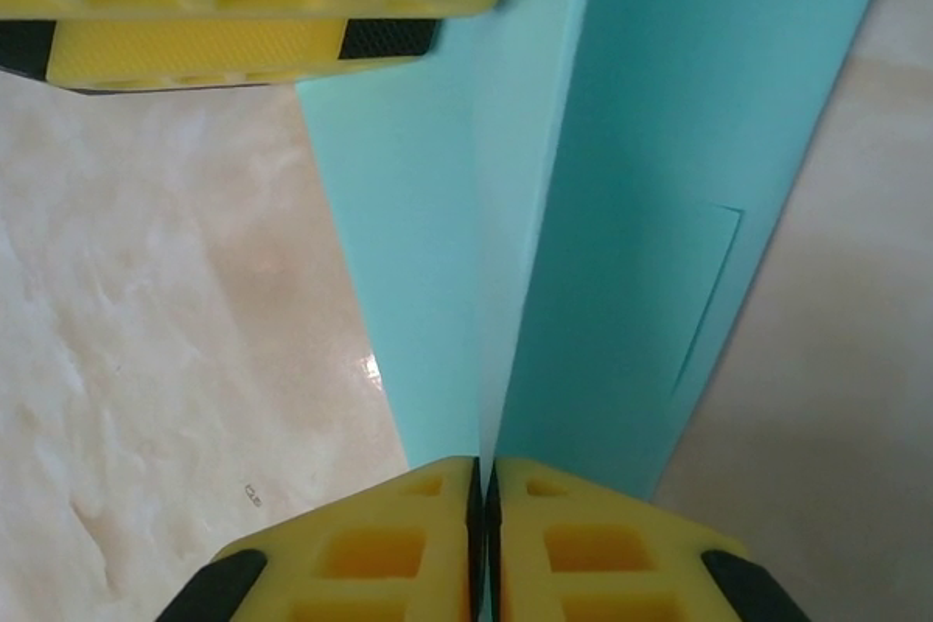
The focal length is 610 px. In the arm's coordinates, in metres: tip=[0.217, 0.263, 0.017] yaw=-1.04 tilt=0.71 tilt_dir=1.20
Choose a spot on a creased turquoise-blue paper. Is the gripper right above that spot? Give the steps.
Creased turquoise-blue paper: pixel (555, 190)
Where the gripper would land: (508, 474)
Gap right in the image: about 0.010 m
Gap up in the image: about 0.046 m
Image right, in the arm's axes = (cos(yaw), sin(yaw)) = (cos(-1.04), sin(-1.04)) = (0.506, -0.862)
Image up, in the arm's axes = (-sin(yaw), cos(yaw)) = (0.862, 0.506)
Move = gap right * image right + gap up * image up = 0.010 * (0.506, -0.862) + 0.046 * (0.862, 0.506) = (0.045, 0.015) m
Target = tip + move = (0.217, 0.263) + (0.045, 0.015) = (0.262, 0.278) m
Distance to move = sqrt(0.045^2 + 0.015^2) = 0.047 m
Lined up (within 0.02 m)? 0.047 >= 0.02, so no
